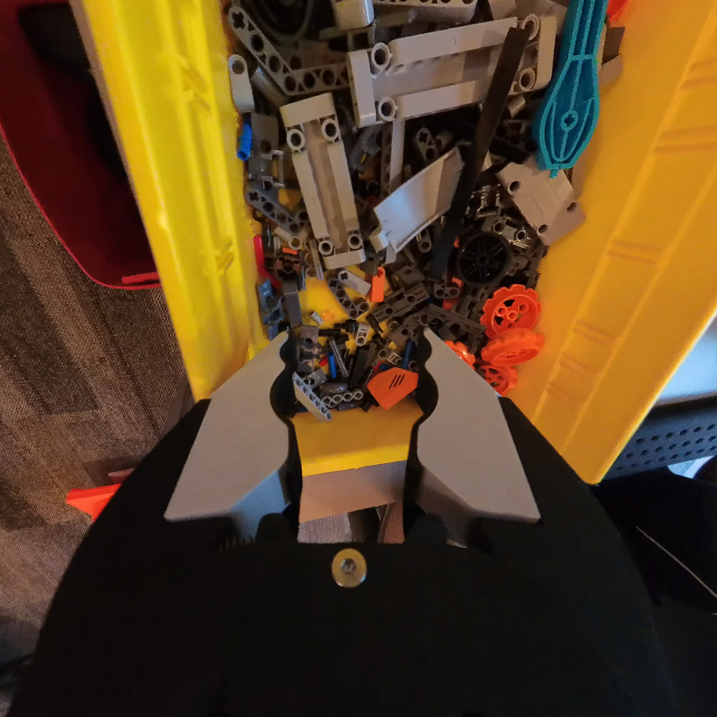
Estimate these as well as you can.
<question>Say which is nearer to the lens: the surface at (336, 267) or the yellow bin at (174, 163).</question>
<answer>The yellow bin at (174, 163).</answer>
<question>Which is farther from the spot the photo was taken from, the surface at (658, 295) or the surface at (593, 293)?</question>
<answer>The surface at (593, 293).</answer>
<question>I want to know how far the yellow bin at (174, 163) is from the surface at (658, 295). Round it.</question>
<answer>21 centimetres.</answer>
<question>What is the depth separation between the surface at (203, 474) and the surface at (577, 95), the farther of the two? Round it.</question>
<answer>7 centimetres.</answer>
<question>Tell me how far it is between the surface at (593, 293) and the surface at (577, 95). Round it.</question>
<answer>10 centimetres.</answer>
